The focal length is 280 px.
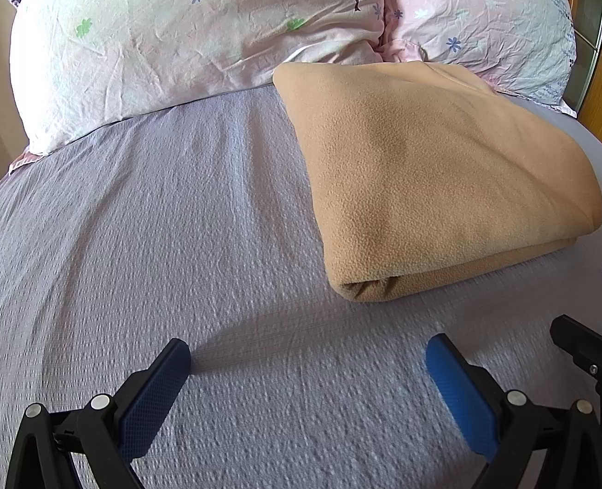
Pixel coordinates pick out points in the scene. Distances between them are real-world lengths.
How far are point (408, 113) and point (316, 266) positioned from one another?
9.9 centimetres

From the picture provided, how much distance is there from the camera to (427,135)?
12.9 cm

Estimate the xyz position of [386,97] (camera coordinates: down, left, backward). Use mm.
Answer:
(-86, -49, -145)

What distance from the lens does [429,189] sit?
0.112 m

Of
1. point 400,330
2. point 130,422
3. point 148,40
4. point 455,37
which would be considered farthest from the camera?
point 455,37

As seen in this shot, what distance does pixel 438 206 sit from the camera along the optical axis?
4.31 inches

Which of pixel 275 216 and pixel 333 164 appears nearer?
pixel 333 164

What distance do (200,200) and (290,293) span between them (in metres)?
0.089

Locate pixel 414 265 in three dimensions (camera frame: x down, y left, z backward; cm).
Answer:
(0.8, -4.5, -10.6)

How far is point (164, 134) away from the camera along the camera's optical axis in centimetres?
24.0

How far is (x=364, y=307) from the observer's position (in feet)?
0.406

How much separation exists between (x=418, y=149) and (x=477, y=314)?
3.35 inches

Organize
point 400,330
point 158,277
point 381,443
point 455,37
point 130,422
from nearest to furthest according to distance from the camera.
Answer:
point 130,422, point 381,443, point 400,330, point 158,277, point 455,37

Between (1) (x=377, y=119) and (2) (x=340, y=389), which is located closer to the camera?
(2) (x=340, y=389)

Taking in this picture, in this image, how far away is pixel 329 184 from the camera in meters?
0.117

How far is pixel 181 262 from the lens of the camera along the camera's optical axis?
0.466ft

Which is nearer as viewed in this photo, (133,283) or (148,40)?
(133,283)

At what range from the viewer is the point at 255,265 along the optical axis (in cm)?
14.0

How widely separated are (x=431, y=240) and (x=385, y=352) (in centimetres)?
5.0

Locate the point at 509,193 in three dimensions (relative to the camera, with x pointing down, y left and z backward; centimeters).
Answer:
(-2.8, -10.5, -11.4)

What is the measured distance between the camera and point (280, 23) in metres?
0.241

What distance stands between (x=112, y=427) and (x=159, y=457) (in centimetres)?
4.5

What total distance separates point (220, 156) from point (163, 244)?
3.39 inches
